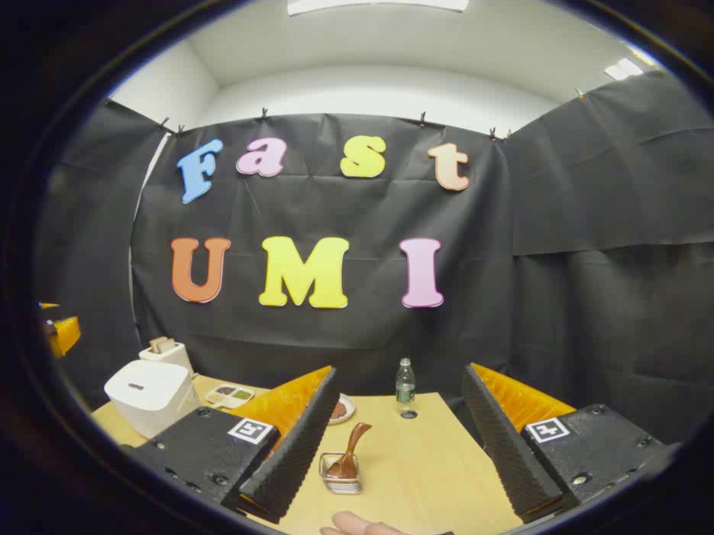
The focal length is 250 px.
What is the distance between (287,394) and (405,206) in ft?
3.279

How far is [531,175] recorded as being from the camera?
2.740ft

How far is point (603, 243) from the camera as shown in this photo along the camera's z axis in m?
0.480

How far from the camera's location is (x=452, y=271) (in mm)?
972

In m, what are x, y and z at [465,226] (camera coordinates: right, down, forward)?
(0.469, -0.210, 0.979)

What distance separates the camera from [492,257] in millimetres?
973

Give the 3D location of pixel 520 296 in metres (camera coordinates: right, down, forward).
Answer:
(0.717, 0.145, 0.897)

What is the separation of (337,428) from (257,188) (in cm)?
108.0

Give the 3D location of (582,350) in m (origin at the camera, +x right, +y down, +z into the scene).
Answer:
(0.757, 0.330, 0.517)

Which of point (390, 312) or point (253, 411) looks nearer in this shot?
point (253, 411)

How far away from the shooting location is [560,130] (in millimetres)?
604

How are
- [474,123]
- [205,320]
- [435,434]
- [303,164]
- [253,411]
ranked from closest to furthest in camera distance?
[253,411] < [435,434] < [205,320] < [303,164] < [474,123]

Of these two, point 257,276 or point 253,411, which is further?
point 257,276

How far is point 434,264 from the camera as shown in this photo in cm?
97.0

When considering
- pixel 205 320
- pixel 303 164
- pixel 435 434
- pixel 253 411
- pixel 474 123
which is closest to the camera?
pixel 253 411

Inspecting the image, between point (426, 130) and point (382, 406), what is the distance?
1440 mm

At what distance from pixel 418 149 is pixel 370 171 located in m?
0.297

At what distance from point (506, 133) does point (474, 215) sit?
33.10 inches

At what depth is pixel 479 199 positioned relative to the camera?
0.996 m

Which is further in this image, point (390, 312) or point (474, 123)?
point (474, 123)

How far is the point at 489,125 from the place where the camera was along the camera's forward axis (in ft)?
3.731

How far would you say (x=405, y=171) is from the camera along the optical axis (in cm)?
103.1

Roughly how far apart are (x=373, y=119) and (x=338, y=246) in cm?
78.4
